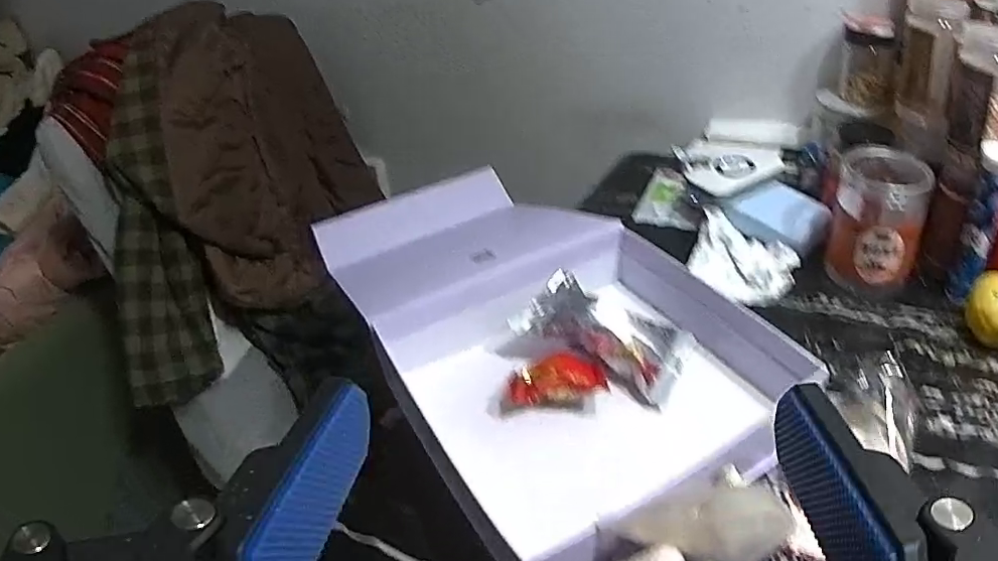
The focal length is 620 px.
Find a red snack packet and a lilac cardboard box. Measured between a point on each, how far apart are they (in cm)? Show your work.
Red snack packet: at (559, 381), depth ≈ 39.7 cm
Lilac cardboard box: at (520, 471), depth ≈ 36.8 cm
Gap across the image ≈ 5.9 cm
Depth gap = 39.7 − 36.8 = 2.9 cm
Total distance = √(gap across the image² + depth gap²) = √(5.9² + 2.9²) = 6.6 cm
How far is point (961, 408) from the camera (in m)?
0.375
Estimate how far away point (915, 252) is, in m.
0.525
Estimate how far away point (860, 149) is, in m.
0.504
